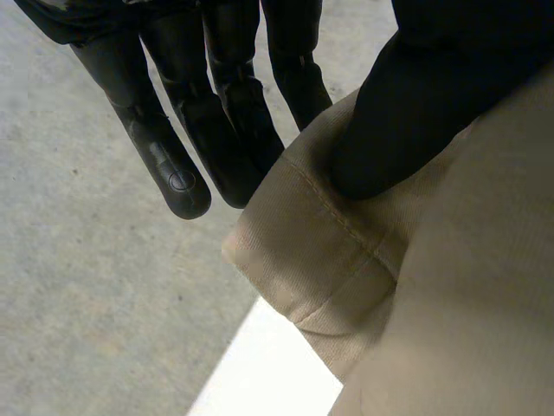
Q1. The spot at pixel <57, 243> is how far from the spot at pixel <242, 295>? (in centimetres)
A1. 26.6 cm.

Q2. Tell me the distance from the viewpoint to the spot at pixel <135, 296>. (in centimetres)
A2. 47.9 cm.

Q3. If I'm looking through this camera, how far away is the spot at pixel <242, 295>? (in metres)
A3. 0.520 m.

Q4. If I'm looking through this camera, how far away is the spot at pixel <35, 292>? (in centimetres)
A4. 44.4 cm.

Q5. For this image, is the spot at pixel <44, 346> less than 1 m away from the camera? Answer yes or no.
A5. Yes.

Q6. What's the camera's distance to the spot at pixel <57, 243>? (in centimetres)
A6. 45.5 cm.

